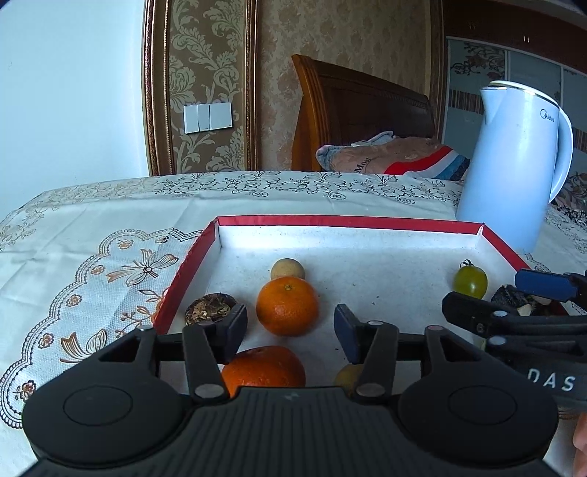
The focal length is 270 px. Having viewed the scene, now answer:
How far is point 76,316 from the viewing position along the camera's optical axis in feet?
0.590

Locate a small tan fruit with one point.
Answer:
(287, 269)

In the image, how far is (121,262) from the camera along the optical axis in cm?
25.7

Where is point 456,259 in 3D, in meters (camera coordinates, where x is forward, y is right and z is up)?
(0.265, 0.184, -0.017)

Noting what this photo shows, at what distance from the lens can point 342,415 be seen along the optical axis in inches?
2.02

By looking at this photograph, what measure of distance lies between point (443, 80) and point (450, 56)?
0.594 m

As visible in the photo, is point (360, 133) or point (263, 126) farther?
point (360, 133)

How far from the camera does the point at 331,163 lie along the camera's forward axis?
3.386ft

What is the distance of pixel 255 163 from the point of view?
100.8 centimetres

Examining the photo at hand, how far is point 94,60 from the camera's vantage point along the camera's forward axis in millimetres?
492

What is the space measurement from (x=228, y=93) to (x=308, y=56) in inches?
19.36

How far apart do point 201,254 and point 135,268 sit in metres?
0.084

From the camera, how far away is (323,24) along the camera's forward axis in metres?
1.005

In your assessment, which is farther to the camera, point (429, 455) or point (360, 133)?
point (360, 133)

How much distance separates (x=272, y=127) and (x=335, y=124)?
287mm

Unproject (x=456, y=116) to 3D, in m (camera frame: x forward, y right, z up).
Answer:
(2.741, 2.101, 1.612)

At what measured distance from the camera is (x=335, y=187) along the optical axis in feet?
1.512

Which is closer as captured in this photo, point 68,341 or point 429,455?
point 429,455
